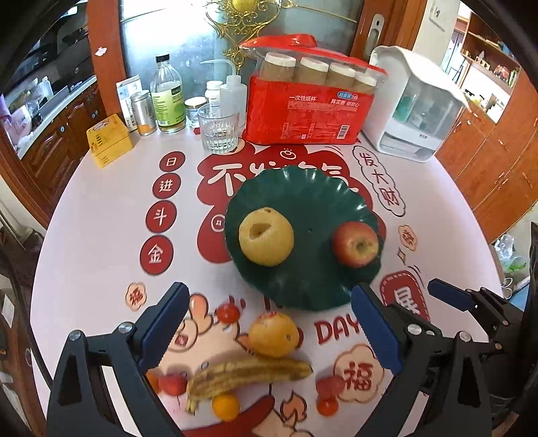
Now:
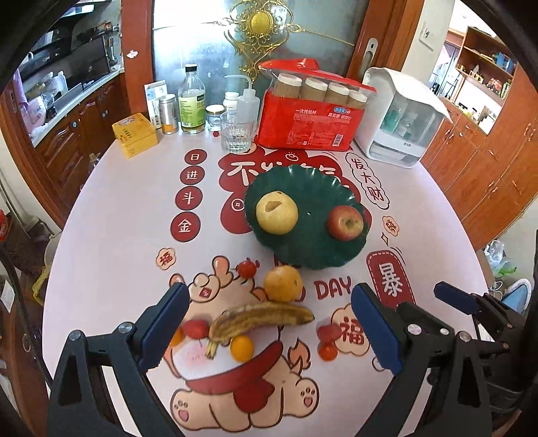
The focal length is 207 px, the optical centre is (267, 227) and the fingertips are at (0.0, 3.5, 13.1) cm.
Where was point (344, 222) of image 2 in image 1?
[354, 245]
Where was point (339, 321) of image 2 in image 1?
[344, 367]
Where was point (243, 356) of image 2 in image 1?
[228, 414]
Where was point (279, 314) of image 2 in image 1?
[269, 373]
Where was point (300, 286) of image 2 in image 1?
[295, 336]
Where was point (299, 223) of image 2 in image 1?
[296, 249]
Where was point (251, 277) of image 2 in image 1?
[234, 322]
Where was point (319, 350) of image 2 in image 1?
[318, 405]
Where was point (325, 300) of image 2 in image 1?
[327, 345]
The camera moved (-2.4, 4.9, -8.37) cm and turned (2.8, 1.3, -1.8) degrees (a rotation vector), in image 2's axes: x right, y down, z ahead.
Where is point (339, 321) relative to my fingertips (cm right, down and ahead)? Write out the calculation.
Same point in image 1: (344, 367)
Lens distortion: too large to triangulate
Estimated depth: about 28.9 cm
Right of the camera: about 11.3 cm
Down from the camera: about 14.7 cm
Offset = (right, down, depth) - fingertips = (11.3, 14.7, 28.9) - (0.0, 3.5, 13.1) = (11.3, 11.2, 15.8) cm
Between the fingers? no
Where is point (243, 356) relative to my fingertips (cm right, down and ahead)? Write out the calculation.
Same point in image 1: (228, 414)
Lens distortion: too large to triangulate
Estimated depth: about 22.5 cm
Right of the camera: about -3.0 cm
Down from the camera: about 16.2 cm
Offset = (right, down, depth) - fingertips = (-3.0, 16.2, 22.5) - (0.0, 3.5, 13.1) = (-3.0, 12.7, 9.4) cm
Between the fingers? no
